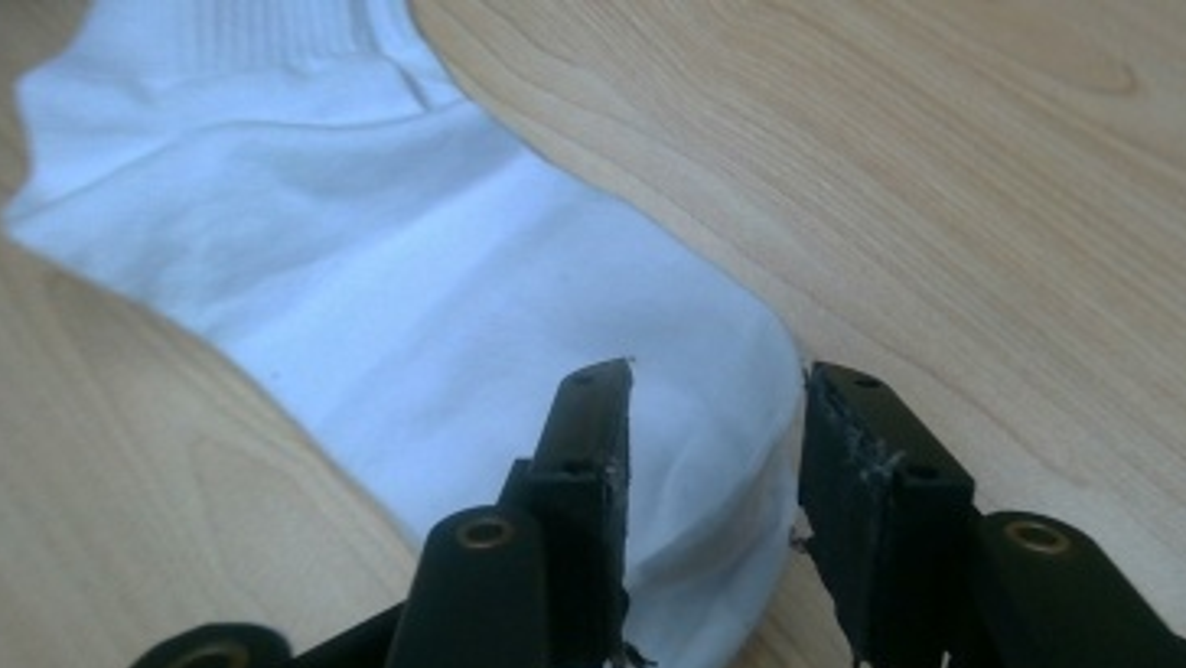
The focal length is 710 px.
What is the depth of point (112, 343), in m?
0.165
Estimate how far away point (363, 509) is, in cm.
15.4
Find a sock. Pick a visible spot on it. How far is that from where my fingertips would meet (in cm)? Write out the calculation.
Where the fingertips would meet: at (703, 431), depth ~ 11.2 cm
Sock: at (275, 187), depth ~ 17.0 cm
Forward = object depth - fingertip depth = 17.0 - 11.2 = 5.8 cm
Right of the fingertips ~ -9.8 cm
Down from the fingertips ~ -5.5 cm
Straight-line distance = sqrt(forward**2 + right**2 + down**2) = sqrt(5.8**2 + (-9.8)**2 + (-5.5)**2) = 12.6 cm
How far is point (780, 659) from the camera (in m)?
0.144
